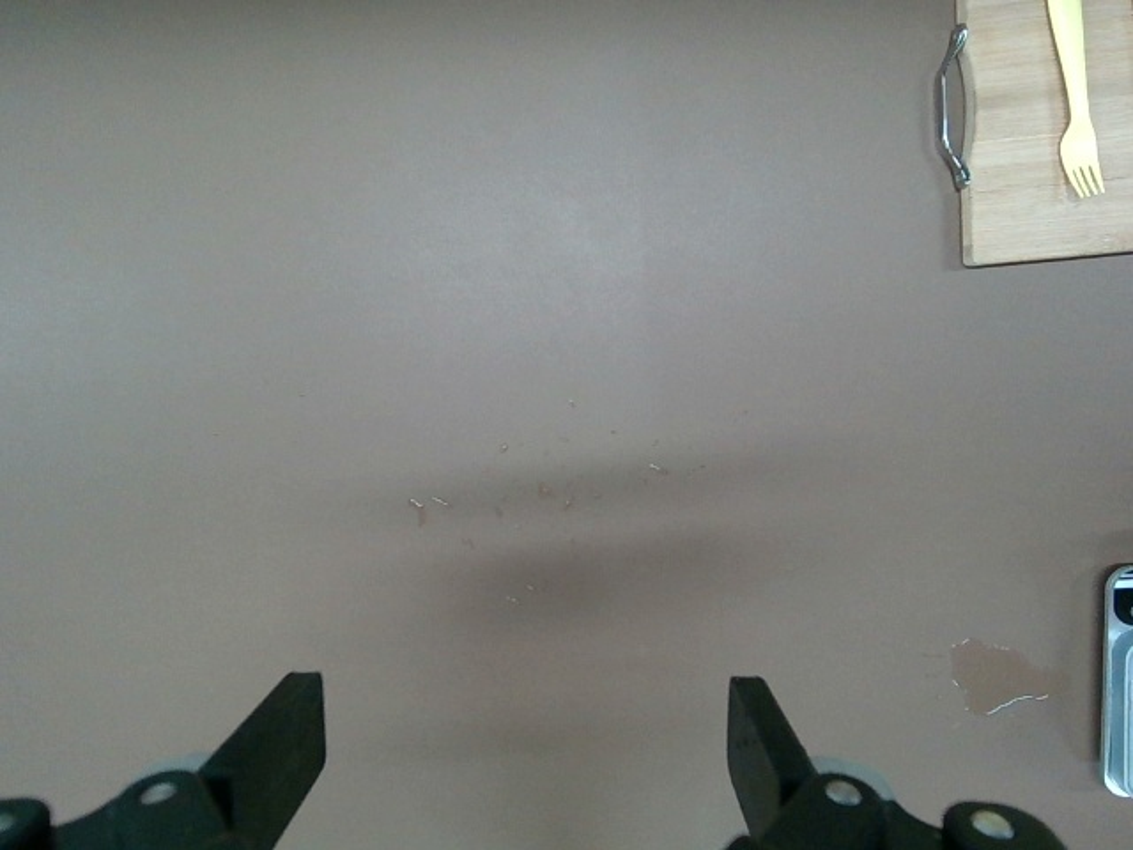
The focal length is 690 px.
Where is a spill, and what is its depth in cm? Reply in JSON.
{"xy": [994, 677], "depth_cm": 59.2}
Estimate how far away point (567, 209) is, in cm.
54.4
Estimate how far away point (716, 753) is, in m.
0.607
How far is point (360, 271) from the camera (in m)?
0.555
